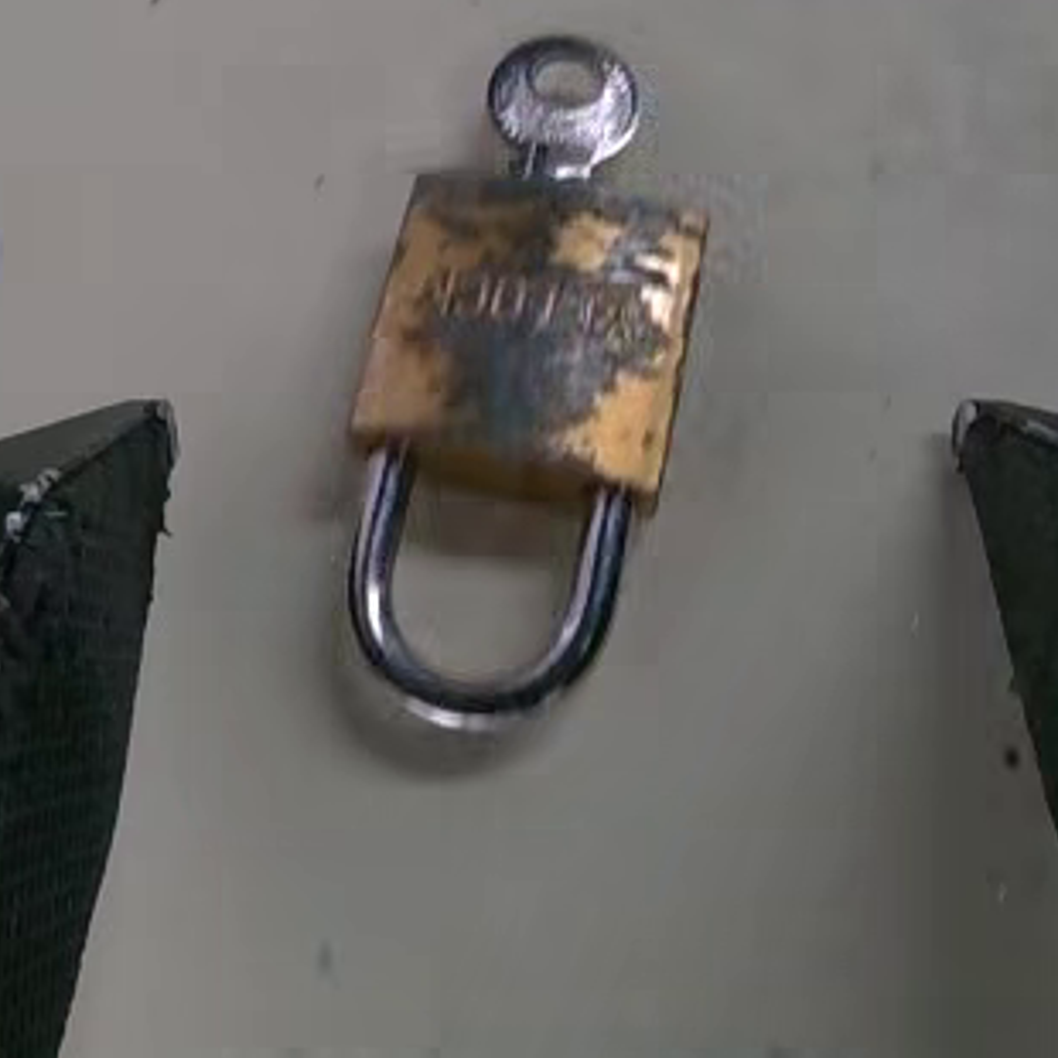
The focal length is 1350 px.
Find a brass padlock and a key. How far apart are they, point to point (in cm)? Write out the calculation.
Brass padlock: pixel (523, 360), depth ≈ 10.1 cm
Key: pixel (564, 104), depth ≈ 11.5 cm
Offset across the image ≈ 2.2 cm
Depth offset = 11.5 - 10.1 = 1.4 cm
Straight-line distance = √(offset across the image² + depth offset²) = √(2.2² + 1.4²) = 2.6 cm
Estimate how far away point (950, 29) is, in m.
0.12
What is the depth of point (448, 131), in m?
0.12
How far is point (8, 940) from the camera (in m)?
0.07
